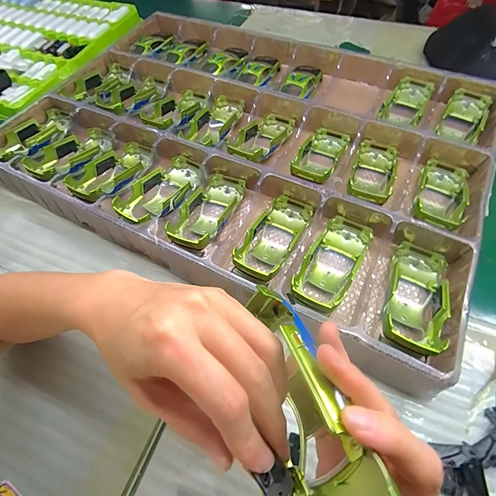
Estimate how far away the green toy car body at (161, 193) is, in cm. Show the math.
Opposite edges: (122, 218), (199, 166)
Physical size ≈ 12.4 cm
Apparent size = √((199 − 122)² + (218 − 166)²) = 93 px
Focal length ≈ 300 px
Distance from the camera = focal length × physical size ÷ apparent size = 300 × 12.4 ÷ 93 = 40.0 cm
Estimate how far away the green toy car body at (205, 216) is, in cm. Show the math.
Opposite edges: (232, 178), (177, 244)
Physical size ≈ 10.9 cm
Apparent size = √((232 − 177)² + (244 − 178)²) = 86 px
Distance from the camera = focal length × physical size ÷ apparent size = 300 × 10.9 ÷ 86 = 38.0 cm
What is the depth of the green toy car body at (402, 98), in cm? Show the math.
Opposite edges: (416, 80), (395, 125)
Physical size ≈ 7.9 cm
Apparent size = √((416 − 395)² + (125 − 80)²) = 50 px
Distance from the camera = focal length × physical size ÷ apparent size = 300 × 7.9 ÷ 50 = 47.4 cm
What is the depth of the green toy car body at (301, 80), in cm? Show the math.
Opposite edges: (279, 90), (322, 72)
Physical size ≈ 7.8 cm
Apparent size = √((322 − 279)² + (90 − 72)²) = 47 px
Distance from the camera = focal length × physical size ÷ apparent size = 300 × 7.8 ÷ 47 = 49.8 cm
